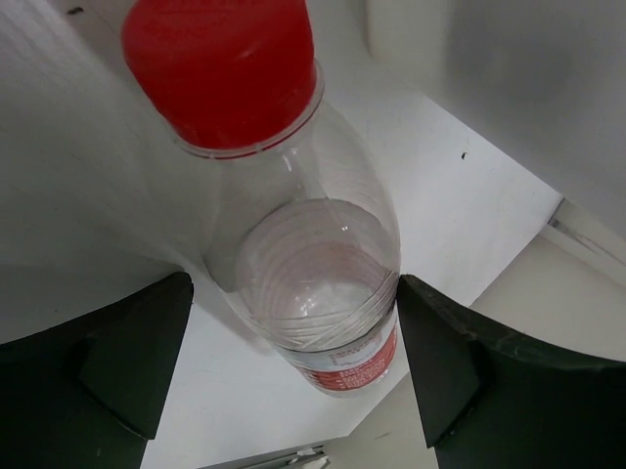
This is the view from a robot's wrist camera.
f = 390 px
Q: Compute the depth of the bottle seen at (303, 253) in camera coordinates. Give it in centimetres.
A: Approx. 11.7 centimeters.
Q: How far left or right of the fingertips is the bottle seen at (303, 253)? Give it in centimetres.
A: 0.5 centimeters to the right.
